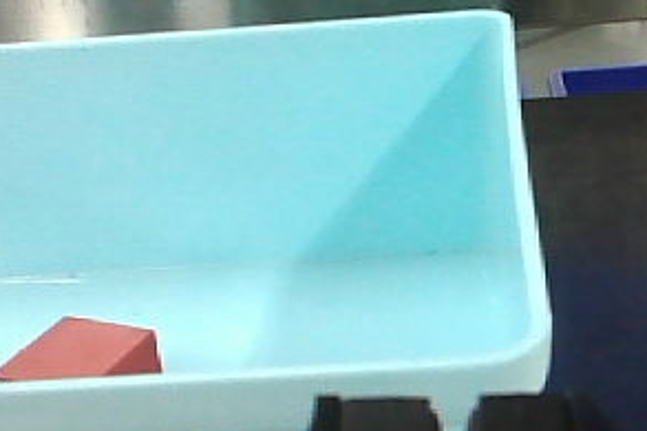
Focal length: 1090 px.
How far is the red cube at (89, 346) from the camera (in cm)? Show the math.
Actual size ≈ 4.2 cm
Opposite edges: (19, 351), (158, 342)
Size in pixels = √((158 - 19)² + (351 - 342)²) = 139 px
Distance = focal length × actual size / size in pixels = 1090 × 4.2 / 139 = 32.9 cm
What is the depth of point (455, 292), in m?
0.425
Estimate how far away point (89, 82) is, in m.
0.428
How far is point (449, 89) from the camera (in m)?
0.428
